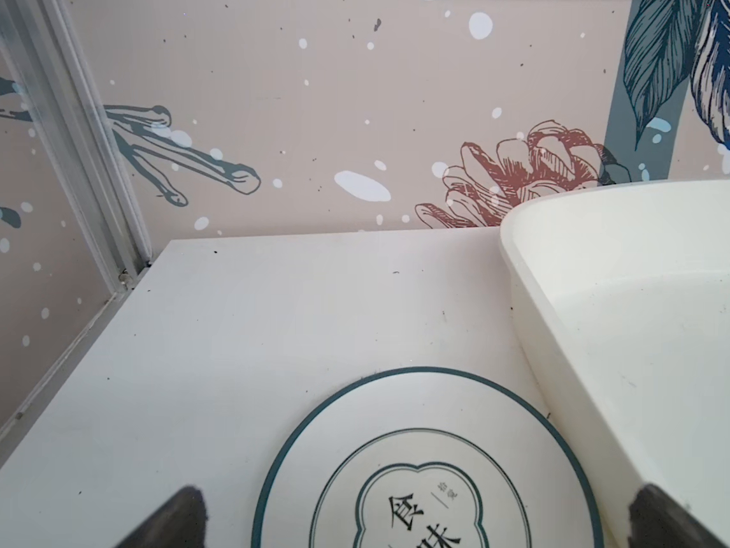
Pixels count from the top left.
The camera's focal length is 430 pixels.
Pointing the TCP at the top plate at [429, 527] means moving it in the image down.
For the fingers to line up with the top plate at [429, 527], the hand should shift 1 centimetre to the right.
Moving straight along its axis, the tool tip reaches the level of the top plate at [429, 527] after 9 centimetres.
